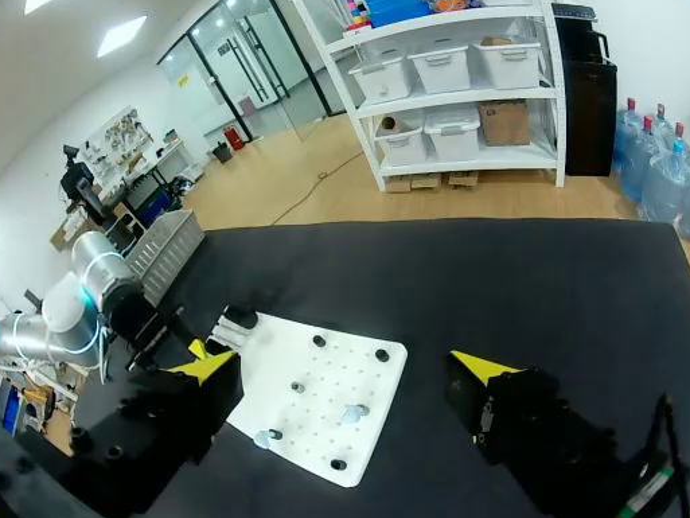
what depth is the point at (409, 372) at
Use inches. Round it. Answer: 10 in from the camera.
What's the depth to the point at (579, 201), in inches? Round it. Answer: 43 in or so.
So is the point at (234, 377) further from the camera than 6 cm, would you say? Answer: Yes.
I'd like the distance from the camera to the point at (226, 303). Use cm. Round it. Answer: Somewhere near 45 cm.
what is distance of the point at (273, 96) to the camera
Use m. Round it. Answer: 3.42 m from the camera.
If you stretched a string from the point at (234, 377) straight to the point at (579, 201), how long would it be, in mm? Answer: I'd say 1661 mm.
